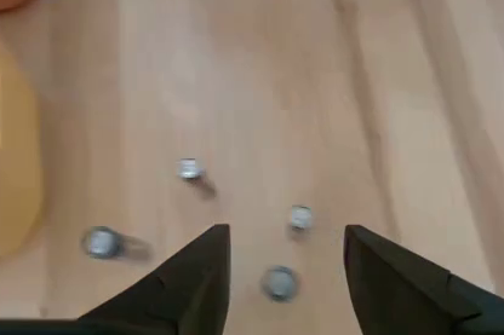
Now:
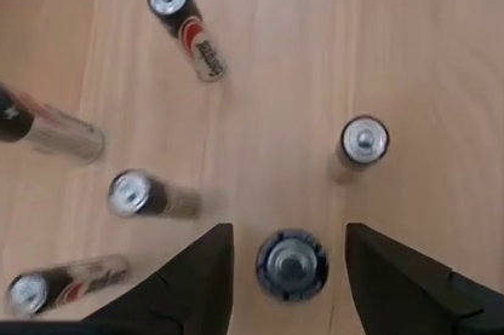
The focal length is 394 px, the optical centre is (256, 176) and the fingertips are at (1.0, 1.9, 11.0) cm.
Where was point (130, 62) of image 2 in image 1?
[157, 199]
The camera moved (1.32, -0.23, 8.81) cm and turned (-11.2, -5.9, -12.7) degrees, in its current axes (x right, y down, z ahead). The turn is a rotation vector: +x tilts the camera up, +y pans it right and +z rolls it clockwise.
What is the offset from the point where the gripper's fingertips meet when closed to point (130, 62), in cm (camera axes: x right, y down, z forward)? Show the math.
In image 1: (157, 199)
Lens distortion: small
Without the rotation = (157, 199) rotated by (11.2, 5.9, 12.7) degrees = (204, 105)
Shift in x = 204 − 130 = 74 px
Pixels from centre = 204 − 256 = -52 px
Depth = (focal length × move right − pixels from centre × move ahead) / shift = (394 × 1.32 − (-52) × 8.81) / 74 = (520.08 − (-458.12)) / 74 = 978.2 / 74 = 13.2 cm
Right of the camera = (x − centre x) × depth / focal length = (130 − 256) × 13.2 / 394 = -4.2 cm
Down from the camera = (y − centre y) × depth / focal length = (62 − 176) × 13.2 / 394 = -3.8 cm
Offset = (right, down, depth) − fingertips = (-4.2, -3.8, 13.2) − (1.0, 1.9, 11.0) = (-5.2, -5.7, 2.2) cm
If I closed now, would that point be between the fingertips? no
